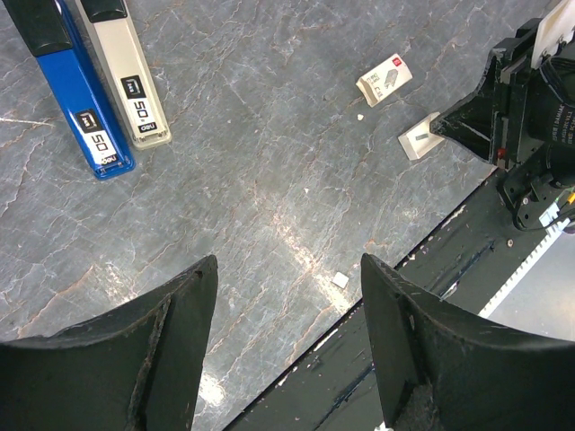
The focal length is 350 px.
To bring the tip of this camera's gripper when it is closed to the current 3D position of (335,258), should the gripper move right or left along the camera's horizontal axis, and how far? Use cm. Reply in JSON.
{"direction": "right", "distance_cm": 4.5}

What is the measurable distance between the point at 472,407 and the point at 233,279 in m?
0.274

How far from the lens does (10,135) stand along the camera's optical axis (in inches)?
10.42

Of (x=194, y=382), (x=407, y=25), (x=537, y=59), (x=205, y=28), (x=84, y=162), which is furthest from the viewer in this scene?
(x=407, y=25)

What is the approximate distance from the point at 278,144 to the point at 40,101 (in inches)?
7.66

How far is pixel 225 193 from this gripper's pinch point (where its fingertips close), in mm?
184

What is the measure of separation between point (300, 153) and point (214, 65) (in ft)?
0.367

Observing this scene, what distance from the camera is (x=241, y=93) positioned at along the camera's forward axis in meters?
0.324

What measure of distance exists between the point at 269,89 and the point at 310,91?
4.2 cm

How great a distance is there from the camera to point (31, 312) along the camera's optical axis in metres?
0.268

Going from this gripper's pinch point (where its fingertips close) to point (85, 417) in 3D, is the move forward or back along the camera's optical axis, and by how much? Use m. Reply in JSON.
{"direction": "back", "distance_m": 0.090}

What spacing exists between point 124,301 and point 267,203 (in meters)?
0.148

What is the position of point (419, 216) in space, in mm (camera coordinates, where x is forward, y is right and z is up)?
(390, 140, 0)

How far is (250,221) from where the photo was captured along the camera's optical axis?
1.070 feet

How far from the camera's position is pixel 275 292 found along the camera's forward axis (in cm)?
33.4

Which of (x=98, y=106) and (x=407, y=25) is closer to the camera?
(x=98, y=106)

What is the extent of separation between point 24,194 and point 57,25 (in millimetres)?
126

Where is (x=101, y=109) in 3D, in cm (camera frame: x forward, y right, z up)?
(24.9, -13.7, 7.6)

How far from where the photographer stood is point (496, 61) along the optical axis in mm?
248

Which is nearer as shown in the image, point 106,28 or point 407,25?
point 106,28

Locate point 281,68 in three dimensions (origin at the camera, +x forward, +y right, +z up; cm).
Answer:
(33.8, -1.1, 14.2)

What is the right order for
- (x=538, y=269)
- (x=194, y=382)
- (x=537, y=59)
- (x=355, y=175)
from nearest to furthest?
(x=194, y=382)
(x=537, y=59)
(x=355, y=175)
(x=538, y=269)

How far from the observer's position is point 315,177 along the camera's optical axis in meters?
0.349

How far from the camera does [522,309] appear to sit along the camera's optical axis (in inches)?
17.27

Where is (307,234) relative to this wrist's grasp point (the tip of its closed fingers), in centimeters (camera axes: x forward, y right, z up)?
(19.6, 1.6, 0.2)

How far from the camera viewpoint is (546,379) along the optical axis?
0.046m

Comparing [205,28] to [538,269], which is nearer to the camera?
[205,28]
